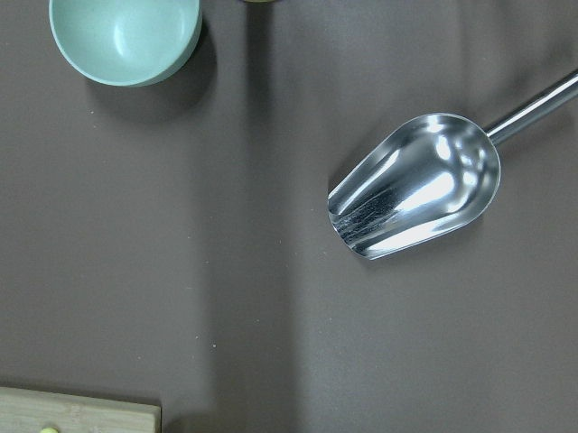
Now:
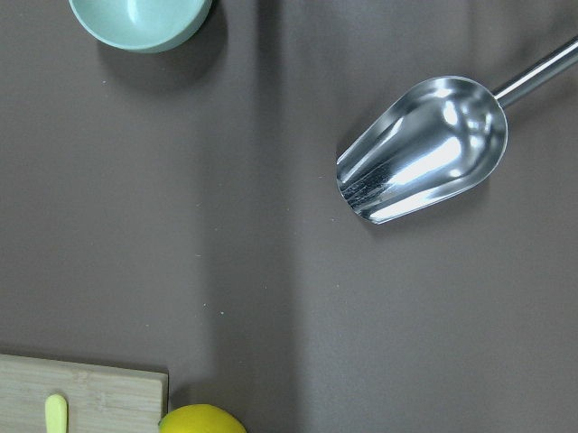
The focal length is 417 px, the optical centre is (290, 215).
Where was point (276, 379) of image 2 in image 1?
[270, 412]
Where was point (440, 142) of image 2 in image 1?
[433, 176]
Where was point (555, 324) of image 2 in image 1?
[551, 358]
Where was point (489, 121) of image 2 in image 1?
[482, 157]
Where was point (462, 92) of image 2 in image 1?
[455, 127]
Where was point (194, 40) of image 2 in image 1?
[184, 70]
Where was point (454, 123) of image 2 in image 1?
[447, 157]
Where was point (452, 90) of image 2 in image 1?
[444, 126]
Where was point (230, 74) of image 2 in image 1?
[221, 105]
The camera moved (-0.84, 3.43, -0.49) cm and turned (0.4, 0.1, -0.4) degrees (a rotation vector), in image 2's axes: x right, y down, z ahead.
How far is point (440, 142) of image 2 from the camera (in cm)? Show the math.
Match in image 1: (433, 176)
Lens distortion: small
Corrected for the turn = (433, 176) rotated by (-0.4, -0.1, 0.4) degrees = (432, 180)
Shift in y = 180 − 142 = 38 px
Pixels from centre = 180 − 215 = -35 px
Depth = (focal length × move down − pixels from centre × move ahead) ÷ shift = (417 × 3.43 − (-35) × (-0.49)) ÷ 38 = (1430.31 − 17.15) ÷ 38 = 1413.16 ÷ 38 = 37.2 cm
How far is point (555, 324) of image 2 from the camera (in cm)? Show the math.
Match in image 1: (551, 358)
Lens distortion: small
Corrected for the turn = (551, 358) rotated by (-0.4, -0.1, 0.4) degrees = (550, 363)
Shift in y = 363 − 324 = 39 px
Pixels from centre = 363 − 215 = 148 px
Depth = (focal length × move down − pixels from centre × move ahead) ÷ shift = (417 × 3.43 − 148 × (-0.49)) ÷ 39 = (1430.31 − (-72.52)) ÷ 39 = 1502.83 ÷ 39 = 38.5 cm
